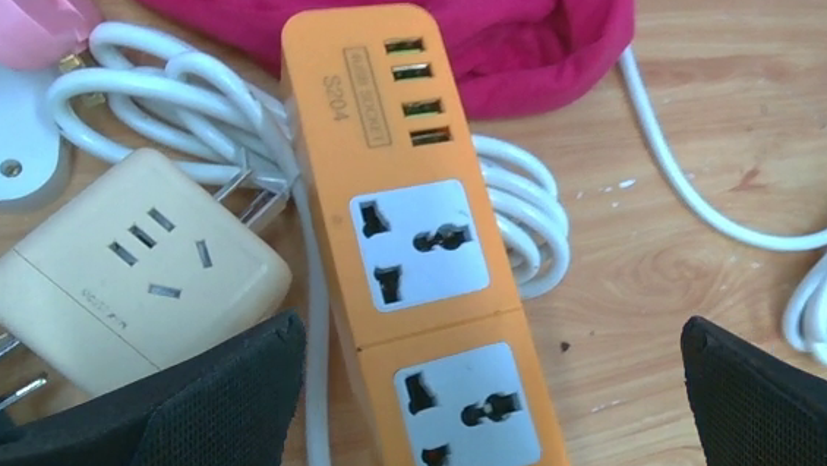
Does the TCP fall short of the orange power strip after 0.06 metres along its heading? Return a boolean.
false

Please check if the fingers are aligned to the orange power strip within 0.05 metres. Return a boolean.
true

